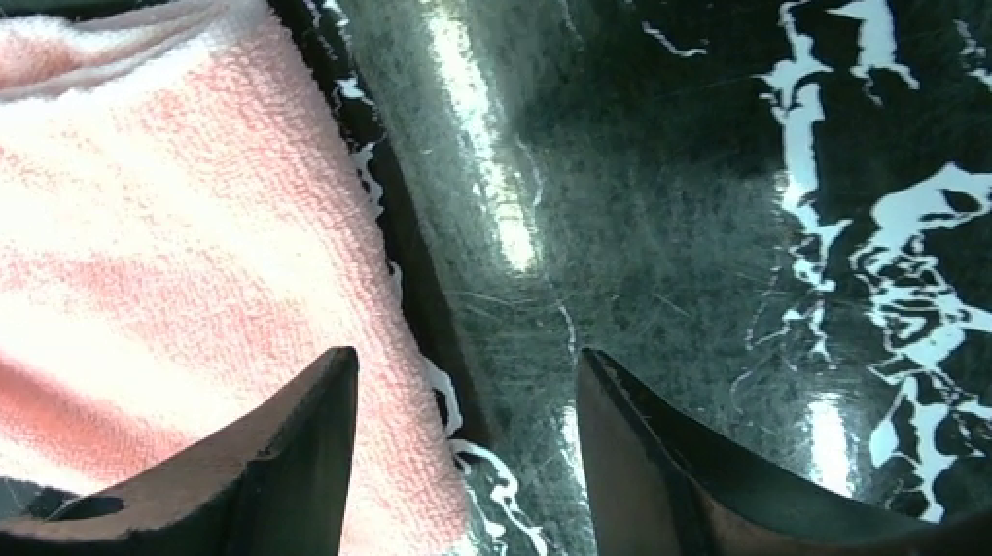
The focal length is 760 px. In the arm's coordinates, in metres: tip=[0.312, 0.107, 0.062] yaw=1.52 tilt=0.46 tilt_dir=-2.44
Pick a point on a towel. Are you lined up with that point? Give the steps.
Towel: pixel (111, 232)
Going straight down, the gripper lands at: (534, 242)
Gap right in the image ≈ -0.119 m
Gap up in the image ≈ -0.007 m
Image right, in the arm's axes = (cos(yaw), sin(yaw)) = (cos(1.52), sin(1.52)) = (0.051, 0.999)
Image up, in the arm's axes = (-sin(yaw), cos(yaw)) = (-0.999, 0.051)
Move = gap right × image right + gap up × image up = -0.119 × (0.051, 0.999) + (-0.007) × (-0.999, 0.051) = (0.001, -0.119) m
Goal = tip + move = (0.312, 0.107) + (0.001, -0.119) = (0.313, -0.012) m
Length of the move = √(0.001² + (-0.119)²) = 0.119 m
Lined up (within 0.02 m)? 0.119 ≥ 0.02, so no
